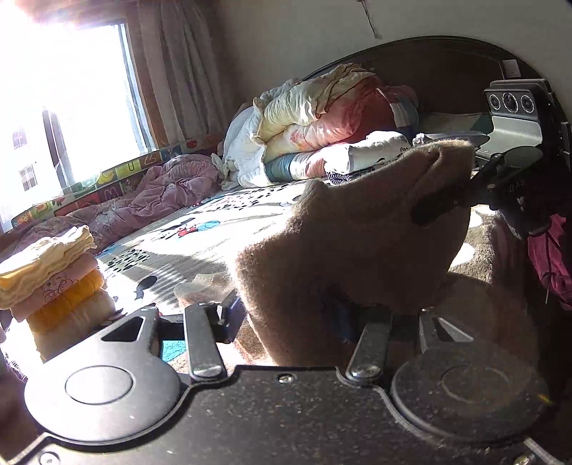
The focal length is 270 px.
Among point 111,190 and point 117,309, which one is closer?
point 117,309

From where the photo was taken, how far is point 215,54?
5.914ft

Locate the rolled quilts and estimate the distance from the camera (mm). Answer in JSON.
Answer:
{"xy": [321, 114], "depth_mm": 891}

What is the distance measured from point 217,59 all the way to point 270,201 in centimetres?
168.3

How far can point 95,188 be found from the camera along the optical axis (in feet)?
4.61

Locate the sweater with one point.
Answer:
[358, 243]

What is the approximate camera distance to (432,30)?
0.90m

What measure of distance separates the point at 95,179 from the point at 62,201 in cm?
28.3

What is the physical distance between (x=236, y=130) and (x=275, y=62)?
68.8 cm

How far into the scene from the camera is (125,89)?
1.53m

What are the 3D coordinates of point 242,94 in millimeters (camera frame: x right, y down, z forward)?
(-375, -1128, 1988)

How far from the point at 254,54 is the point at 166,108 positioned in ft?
2.55

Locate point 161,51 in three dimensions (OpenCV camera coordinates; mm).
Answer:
(-977, -1388, 1543)

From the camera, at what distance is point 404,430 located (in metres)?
0.04

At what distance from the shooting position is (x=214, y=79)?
182.4 centimetres

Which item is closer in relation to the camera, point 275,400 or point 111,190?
point 275,400

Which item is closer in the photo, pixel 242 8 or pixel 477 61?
pixel 477 61

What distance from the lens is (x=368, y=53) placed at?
115.0 cm

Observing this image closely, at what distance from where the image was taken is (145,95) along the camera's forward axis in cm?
158.0
